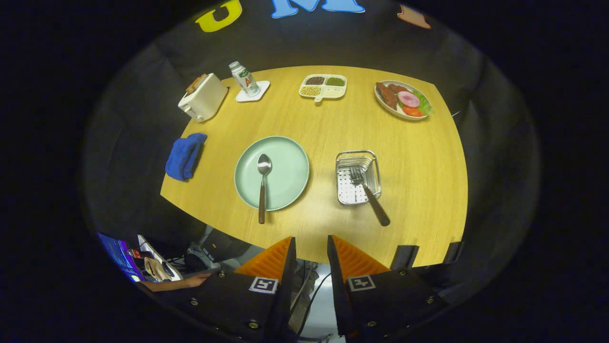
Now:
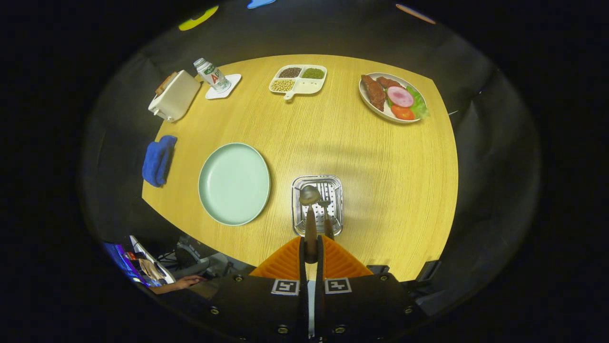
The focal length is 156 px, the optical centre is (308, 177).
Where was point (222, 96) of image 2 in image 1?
[254, 99]
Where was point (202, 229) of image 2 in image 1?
[231, 219]
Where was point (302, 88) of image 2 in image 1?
[328, 93]
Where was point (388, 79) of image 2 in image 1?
[397, 85]
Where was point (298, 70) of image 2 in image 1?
[321, 79]
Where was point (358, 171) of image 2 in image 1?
[382, 158]
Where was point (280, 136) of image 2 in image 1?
[313, 132]
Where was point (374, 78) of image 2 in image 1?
[386, 85]
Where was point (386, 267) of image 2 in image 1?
[416, 246]
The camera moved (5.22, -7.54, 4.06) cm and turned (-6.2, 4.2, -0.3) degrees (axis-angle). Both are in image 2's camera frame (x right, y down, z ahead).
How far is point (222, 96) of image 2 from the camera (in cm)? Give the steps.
Match in image 1: (254, 99)
Lens distortion: too large to triangulate
Depth by eye: about 40.2 cm
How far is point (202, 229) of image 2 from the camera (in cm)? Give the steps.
Match in image 1: (231, 219)
Lens distortion: too large to triangulate
Depth by eye: about 33.8 cm
